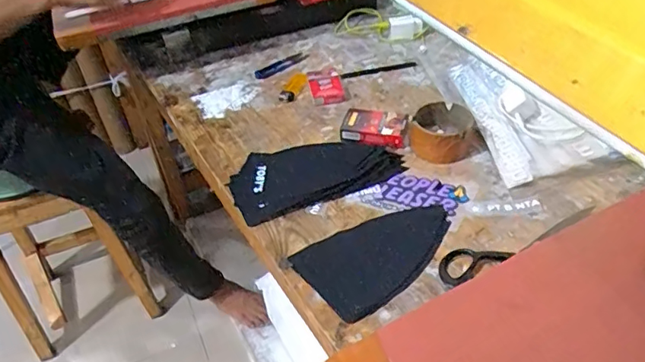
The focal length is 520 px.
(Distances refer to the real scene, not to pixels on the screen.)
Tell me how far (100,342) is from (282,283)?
103.7 cm

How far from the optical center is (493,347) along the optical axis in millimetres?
349

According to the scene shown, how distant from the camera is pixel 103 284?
1.545 m

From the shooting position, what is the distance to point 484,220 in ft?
2.062

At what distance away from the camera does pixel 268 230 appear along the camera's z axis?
648 millimetres

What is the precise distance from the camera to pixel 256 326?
4.352 feet

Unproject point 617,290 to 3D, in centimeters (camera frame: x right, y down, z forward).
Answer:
(21.5, 8.0, 37.5)

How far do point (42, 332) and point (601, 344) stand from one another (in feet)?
4.750

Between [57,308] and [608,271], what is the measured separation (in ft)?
4.772

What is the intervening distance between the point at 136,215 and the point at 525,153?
2.906 feet

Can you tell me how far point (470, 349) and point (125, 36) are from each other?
0.783 metres

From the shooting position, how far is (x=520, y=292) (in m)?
0.374

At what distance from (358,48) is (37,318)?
1.129 metres

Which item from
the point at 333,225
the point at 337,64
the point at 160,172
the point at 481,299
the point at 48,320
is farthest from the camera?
the point at 160,172

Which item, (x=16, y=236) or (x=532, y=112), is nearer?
(x=532, y=112)

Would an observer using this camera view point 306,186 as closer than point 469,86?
Yes

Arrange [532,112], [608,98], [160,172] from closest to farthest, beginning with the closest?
[608,98], [532,112], [160,172]

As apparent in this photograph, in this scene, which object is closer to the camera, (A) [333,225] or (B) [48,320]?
(A) [333,225]

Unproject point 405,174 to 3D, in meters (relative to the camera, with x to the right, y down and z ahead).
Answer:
(0.113, -0.009, 0.699)

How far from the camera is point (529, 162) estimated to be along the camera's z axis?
682 millimetres

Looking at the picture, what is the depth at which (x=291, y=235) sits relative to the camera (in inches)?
25.03

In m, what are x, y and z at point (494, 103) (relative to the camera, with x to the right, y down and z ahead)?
(0.252, -0.114, 0.753)

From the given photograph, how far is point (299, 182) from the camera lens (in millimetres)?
699
